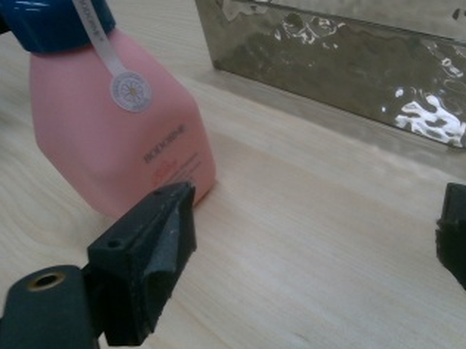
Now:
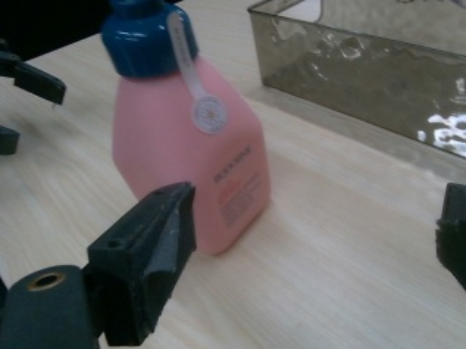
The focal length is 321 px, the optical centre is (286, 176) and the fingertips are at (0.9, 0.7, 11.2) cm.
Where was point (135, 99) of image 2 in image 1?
[48, 77]
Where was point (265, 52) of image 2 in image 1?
[212, 34]
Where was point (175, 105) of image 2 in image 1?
[91, 82]
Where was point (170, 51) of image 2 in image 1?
[78, 23]
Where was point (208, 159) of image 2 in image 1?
[134, 138]
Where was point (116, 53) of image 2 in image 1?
[17, 26]
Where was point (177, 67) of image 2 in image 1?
[88, 40]
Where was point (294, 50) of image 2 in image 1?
[241, 31]
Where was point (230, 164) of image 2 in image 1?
[161, 143]
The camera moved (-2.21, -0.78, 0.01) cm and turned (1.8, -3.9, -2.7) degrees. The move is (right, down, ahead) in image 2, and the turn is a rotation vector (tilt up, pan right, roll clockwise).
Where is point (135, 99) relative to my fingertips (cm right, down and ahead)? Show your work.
Match in image 1: (48, 77)
Lens distortion: small
With the camera's turn undone = (48, 77) rotated by (-1.8, 3.9, 2.7) degrees = (87, 82)
Shift in x = 87 - 135 = -48 px
Pixels from centre = 87 - 286 = -199 px
Depth = (focal length * move right - pixels from centre * move ahead) / shift = (321 * (-2.21) - (-199) * 0.01) / (-48) = (-709.41 - (-1.99)) / (-48) = -707.42 / (-48) = 14.7 cm
Right of the camera = (x - centre x) * depth / focal length = (135 - 286) * 14.7 / 321 = -6.9 cm
Down from the camera = (y - centre y) * depth / focal length = (99 - 176) * 14.7 / 321 = -3.5 cm
Offset = (right, down, depth) - fingertips = (-6.9, -3.5, 14.7) - (0.9, 0.7, 11.2) = (-7.8, -4.2, 3.5) cm
If I closed now, would that point be between the fingertips? no
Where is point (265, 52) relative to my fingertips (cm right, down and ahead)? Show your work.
Match in image 1: (212, 34)
Lens distortion: small
With the camera's turn undone = (212, 34) rotated by (-1.8, 3.9, 2.7) degrees = (242, 45)
Shift in x = 242 - 265 = -23 px
Pixels from centre = 242 - 286 = -44 px
Depth = (focal length * move right - pixels from centre * move ahead) / shift = (321 * (-2.21) - (-44) * 0.01) / (-23) = (-709.41 - (-0.44)) / (-23) = -708.97 / (-23) = 30.8 cm
Right of the camera = (x - centre x) * depth / focal length = (265 - 286) * 30.8 / 321 = -2.0 cm
Down from the camera = (y - centre y) * depth / focal length = (52 - 176) * 30.8 / 321 = -11.9 cm
Offset = (right, down, depth) - fingertips = (-2.0, -11.9, 30.8) - (0.9, 0.7, 11.2) = (-2.9, -12.6, 19.6) cm
If I closed now, would that point be between the fingertips? no
